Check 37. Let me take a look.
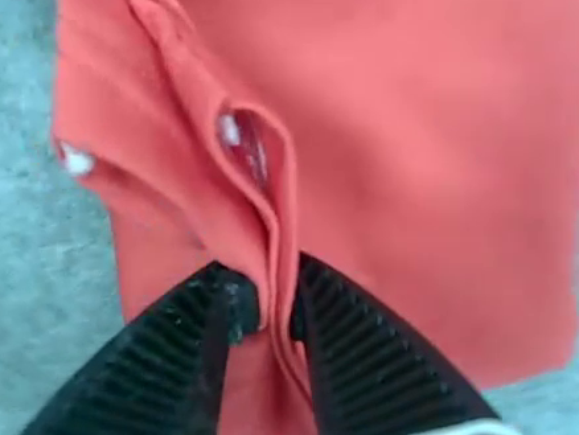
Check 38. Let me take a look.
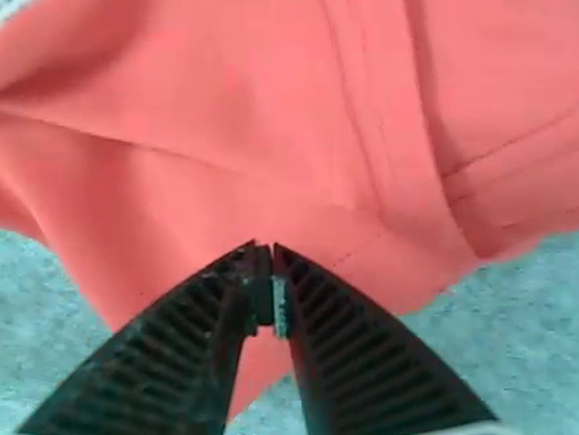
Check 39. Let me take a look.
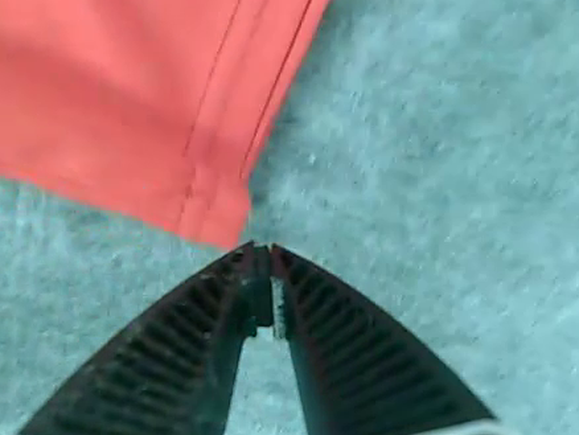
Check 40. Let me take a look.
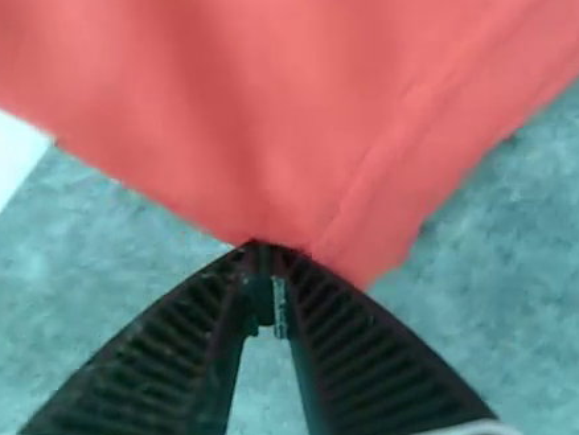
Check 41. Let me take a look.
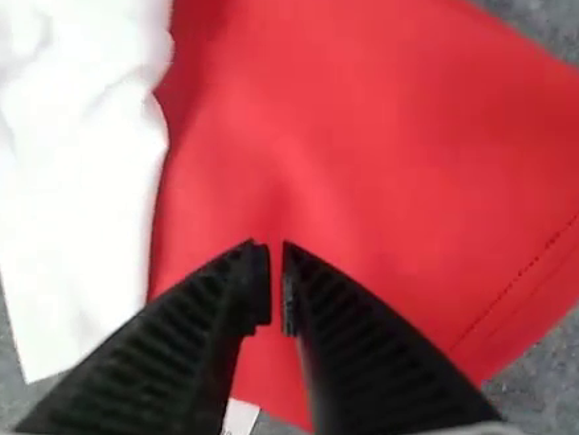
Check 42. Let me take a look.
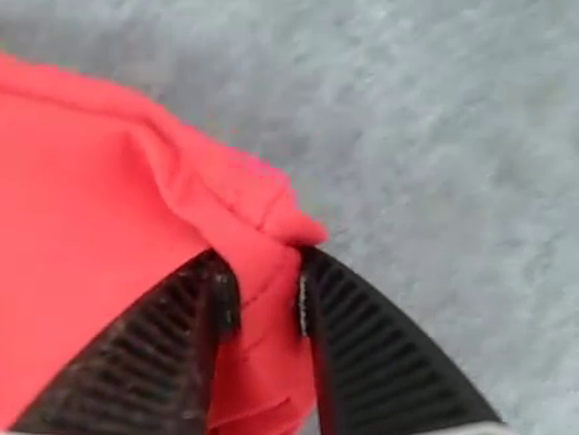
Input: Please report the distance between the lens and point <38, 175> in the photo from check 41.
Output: around 196 mm
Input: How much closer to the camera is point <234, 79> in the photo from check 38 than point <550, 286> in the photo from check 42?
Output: 54 mm
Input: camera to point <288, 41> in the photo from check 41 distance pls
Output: around 174 mm
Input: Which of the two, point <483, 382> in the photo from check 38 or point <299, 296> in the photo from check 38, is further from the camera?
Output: point <483, 382> in the photo from check 38
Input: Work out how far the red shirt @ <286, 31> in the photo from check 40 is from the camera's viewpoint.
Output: around 124 mm
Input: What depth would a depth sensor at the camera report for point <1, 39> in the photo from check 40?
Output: around 125 mm
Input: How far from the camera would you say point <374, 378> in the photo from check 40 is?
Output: around 94 mm
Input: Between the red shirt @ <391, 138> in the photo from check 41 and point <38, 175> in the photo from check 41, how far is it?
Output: around 114 mm
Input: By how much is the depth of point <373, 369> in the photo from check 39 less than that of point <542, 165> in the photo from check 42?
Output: 94 mm
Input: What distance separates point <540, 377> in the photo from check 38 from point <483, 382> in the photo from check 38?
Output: around 18 mm
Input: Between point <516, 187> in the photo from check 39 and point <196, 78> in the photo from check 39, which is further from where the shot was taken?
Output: point <516, 187> in the photo from check 39
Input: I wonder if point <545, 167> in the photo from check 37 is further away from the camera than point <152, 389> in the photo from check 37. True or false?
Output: true
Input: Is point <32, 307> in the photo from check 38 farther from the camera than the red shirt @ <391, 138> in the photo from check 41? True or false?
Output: true
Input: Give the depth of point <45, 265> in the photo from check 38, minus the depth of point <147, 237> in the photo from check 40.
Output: 57 mm
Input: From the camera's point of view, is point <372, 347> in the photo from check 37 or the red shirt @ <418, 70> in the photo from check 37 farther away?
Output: the red shirt @ <418, 70> in the photo from check 37
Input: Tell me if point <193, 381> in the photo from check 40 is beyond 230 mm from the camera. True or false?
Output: false
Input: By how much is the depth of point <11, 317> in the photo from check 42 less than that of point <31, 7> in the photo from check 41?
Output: 34 mm
